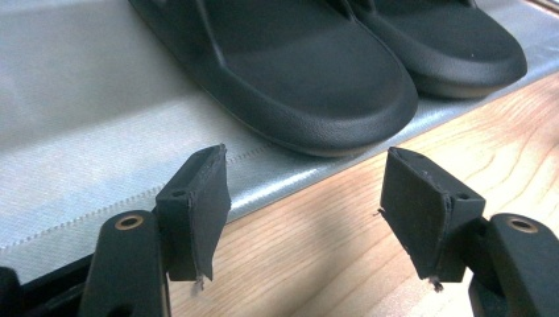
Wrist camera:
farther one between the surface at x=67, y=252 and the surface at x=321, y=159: the surface at x=321, y=159
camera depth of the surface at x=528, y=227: 6.4 cm
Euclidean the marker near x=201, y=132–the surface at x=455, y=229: marker not visible
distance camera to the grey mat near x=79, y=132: 14.6 cm
